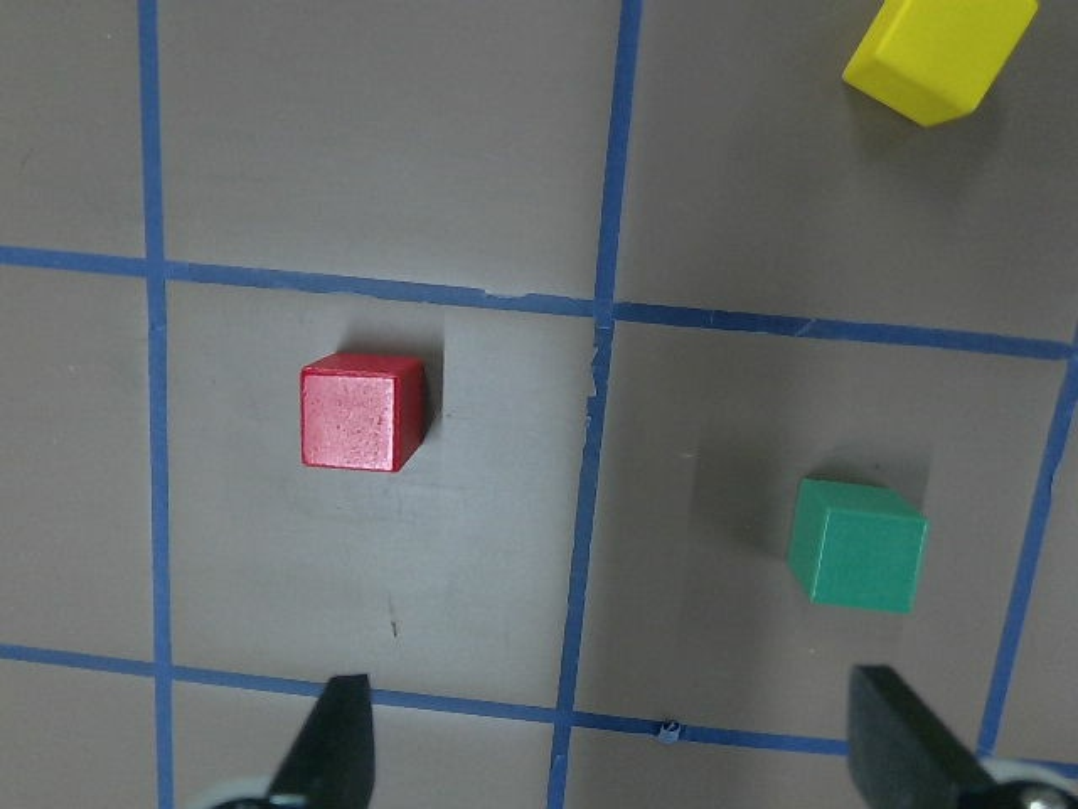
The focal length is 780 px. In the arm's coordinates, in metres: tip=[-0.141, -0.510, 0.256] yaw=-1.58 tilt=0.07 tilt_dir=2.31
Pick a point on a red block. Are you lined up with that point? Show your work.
Red block: at (361, 400)
Spot straight below the gripper: (596, 434)
Error right in the picture: about -0.110 m
Error up in the picture: about 0.030 m
Picture right, in the arm's axes = (cos(yaw), sin(yaw)) = (cos(-1.58), sin(-1.58)) = (-0.009, -1.000)
Picture up, in the arm's axes = (-sin(yaw), cos(yaw)) = (1.000, -0.009)
Move = error right * picture right + error up * picture up = -0.110 * (-0.009, -1.000) + 0.030 * (1.000, -0.009) = (0.031, 0.110) m
Goal = tip + move = (-0.141, -0.510) + (0.031, 0.110) = (-0.110, -0.400) m
Length of the move = sqrt(0.031^2 + 0.110^2) = 0.114 m
Lined up (within 0.02 m)? 0.114 >= 0.02, so no
